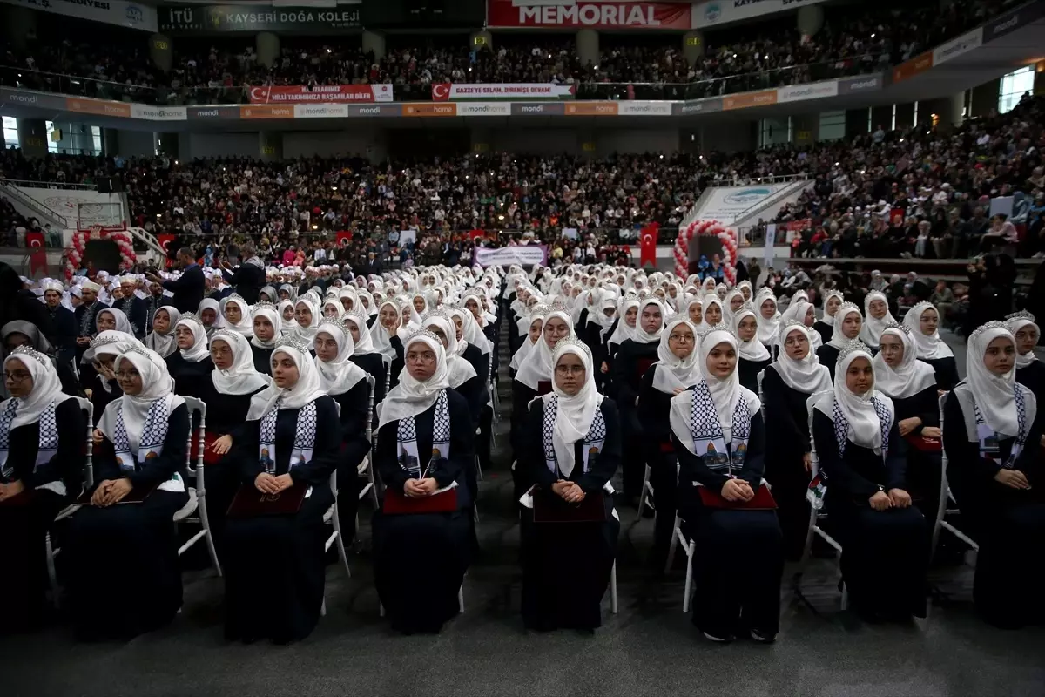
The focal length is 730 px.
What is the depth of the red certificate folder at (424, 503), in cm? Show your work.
Opposite edges: (382, 502), (457, 499)
Real span ≈ 37.6 cm
Span in pixels = sqrt((457 - 382)^2 + (502 - 499)^2) = 75 px
Depth = focal length * real span / span in pixels = 730 * 37.6 / 75 = 366.0 cm
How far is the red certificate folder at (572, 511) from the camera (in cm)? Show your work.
Opposite edges: (532, 505), (605, 505)
Real span ≈ 35.2 cm
Span in pixels = 605 - 532 = 73 px
Depth = focal length * real span / span in pixels = 730 * 35.2 / 73 = 352.0 cm
